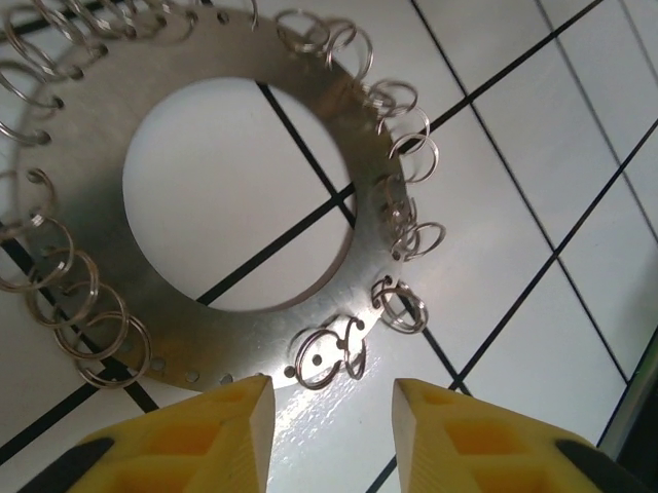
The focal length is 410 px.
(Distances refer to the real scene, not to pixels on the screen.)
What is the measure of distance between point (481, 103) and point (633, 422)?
0.210 metres

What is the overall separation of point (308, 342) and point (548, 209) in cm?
16.4

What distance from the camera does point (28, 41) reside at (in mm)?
124

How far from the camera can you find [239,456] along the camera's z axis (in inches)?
2.43

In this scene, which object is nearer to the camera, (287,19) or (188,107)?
(188,107)

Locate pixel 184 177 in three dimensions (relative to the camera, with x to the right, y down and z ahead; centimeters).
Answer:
(-4.9, -2.5, 14.1)

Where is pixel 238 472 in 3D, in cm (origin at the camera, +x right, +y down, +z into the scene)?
(-1.3, 3.4, 6.1)

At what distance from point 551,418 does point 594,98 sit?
206mm

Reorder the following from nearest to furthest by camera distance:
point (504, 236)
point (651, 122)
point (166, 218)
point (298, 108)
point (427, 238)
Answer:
point (166, 218)
point (298, 108)
point (427, 238)
point (504, 236)
point (651, 122)

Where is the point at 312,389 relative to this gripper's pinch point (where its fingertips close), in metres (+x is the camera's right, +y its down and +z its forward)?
(-0.007, 0.018, 0.058)

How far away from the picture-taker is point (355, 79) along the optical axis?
0.577 ft

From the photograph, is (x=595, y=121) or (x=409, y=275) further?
(x=595, y=121)

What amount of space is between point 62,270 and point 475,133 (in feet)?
0.630

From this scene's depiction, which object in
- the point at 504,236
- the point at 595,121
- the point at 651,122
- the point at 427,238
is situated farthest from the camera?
the point at 651,122

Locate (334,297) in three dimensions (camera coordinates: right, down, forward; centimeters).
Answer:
(0.3, 1.9, 16.1)

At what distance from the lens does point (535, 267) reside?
219 millimetres

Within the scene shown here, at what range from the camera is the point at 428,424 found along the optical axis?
0.226 ft

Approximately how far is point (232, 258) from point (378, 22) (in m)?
0.131

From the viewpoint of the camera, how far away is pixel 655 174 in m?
0.293

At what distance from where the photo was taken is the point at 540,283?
21.9 cm

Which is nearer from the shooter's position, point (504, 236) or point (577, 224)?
point (504, 236)

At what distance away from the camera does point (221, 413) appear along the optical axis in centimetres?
7.3

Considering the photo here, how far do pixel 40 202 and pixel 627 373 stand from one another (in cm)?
31.2

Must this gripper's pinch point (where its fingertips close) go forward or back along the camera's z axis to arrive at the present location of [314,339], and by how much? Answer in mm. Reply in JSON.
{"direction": "forward", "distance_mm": 60}

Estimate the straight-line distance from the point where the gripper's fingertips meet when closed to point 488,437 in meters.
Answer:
0.035

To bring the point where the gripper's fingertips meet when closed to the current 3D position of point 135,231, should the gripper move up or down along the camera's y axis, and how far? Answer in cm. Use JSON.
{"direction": "up", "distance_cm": 4.0}

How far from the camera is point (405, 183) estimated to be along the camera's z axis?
182mm
